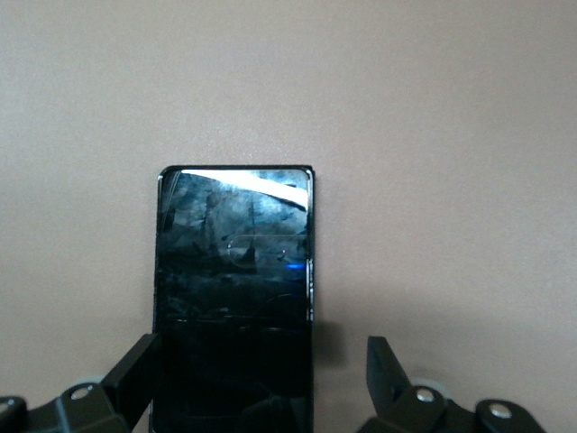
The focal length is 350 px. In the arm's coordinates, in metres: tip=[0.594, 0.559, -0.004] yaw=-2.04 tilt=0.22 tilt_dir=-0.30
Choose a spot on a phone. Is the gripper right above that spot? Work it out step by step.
Phone: at (235, 271)
Where the gripper would land: (267, 345)
Error right in the image ~ -0.014 m
Error up in the image ~ 0.036 m
Image right, in the arm's axes = (cos(yaw), sin(yaw)) = (cos(-2.04), sin(-2.04)) = (-0.452, -0.892)
Image up, in the arm's axes = (-sin(yaw), cos(yaw)) = (0.892, -0.452)
Move = error right * image right + error up * image up = -0.014 * (-0.452, -0.892) + 0.036 * (0.892, -0.452) = (0.038, -0.004) m
New position = tip + move = (0.594, 0.559) + (0.038, -0.004) = (0.632, 0.555) m
Length of the move = sqrt(0.038**2 + (-0.004)**2) = 0.038 m
Lined up (within 0.02 m)? 0.038 >= 0.02, so no
